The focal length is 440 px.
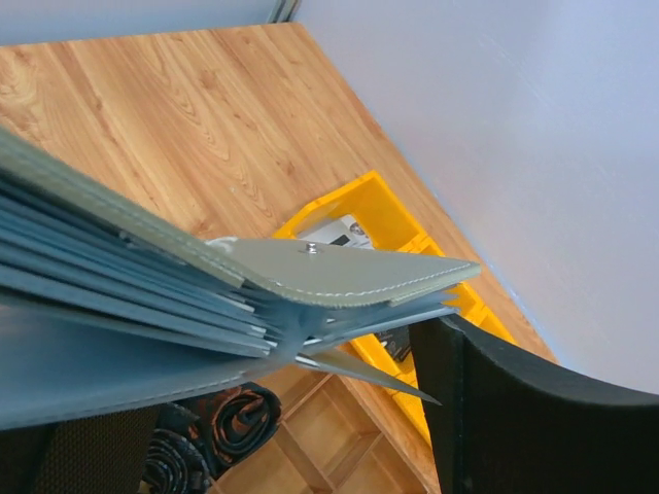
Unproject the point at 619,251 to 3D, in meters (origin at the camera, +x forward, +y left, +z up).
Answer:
(0.632, -0.404, -0.006)

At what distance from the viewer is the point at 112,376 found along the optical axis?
0.230 feet

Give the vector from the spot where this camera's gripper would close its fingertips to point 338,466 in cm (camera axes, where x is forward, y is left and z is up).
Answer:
(32.9, -2.1, -21.8)

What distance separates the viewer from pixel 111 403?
0.223 feet

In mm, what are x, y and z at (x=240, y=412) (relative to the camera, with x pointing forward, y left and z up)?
(387, 78, -145)

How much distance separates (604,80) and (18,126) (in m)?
0.711

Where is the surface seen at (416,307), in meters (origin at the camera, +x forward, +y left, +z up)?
(0.113, -0.022, -0.015)

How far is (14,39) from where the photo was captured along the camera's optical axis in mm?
545

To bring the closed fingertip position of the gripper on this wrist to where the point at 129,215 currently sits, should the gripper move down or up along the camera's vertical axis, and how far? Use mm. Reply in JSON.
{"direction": "up", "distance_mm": 22}

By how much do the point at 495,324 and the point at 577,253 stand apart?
187 mm

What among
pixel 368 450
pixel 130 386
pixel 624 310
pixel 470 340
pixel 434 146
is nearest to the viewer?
pixel 130 386

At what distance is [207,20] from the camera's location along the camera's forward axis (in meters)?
0.723

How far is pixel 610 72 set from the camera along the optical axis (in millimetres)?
560

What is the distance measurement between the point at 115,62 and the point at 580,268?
0.733 meters

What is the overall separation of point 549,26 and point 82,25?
626 mm

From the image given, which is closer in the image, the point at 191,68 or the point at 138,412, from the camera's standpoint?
the point at 138,412

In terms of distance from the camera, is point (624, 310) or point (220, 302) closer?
point (220, 302)

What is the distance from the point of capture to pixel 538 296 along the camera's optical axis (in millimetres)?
737

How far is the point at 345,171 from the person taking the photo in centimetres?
71.2

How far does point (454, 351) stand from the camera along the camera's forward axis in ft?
0.344

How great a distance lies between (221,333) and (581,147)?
0.667 meters

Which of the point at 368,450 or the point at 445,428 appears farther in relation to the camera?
the point at 368,450

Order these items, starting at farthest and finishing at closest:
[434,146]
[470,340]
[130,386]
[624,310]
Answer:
[434,146]
[624,310]
[470,340]
[130,386]

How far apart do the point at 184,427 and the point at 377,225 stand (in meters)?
0.384

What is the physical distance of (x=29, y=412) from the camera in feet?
0.201

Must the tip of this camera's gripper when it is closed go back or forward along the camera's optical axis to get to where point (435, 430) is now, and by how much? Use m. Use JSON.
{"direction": "back", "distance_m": 0.029}

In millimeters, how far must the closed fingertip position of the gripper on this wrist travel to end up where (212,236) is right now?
418
